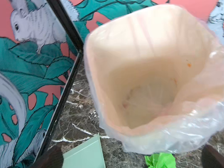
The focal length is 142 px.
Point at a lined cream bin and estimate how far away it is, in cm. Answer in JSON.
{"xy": [150, 81], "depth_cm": 49.5}
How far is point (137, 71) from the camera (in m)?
0.424
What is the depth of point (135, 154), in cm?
39.6
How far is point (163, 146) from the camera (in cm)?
16.9
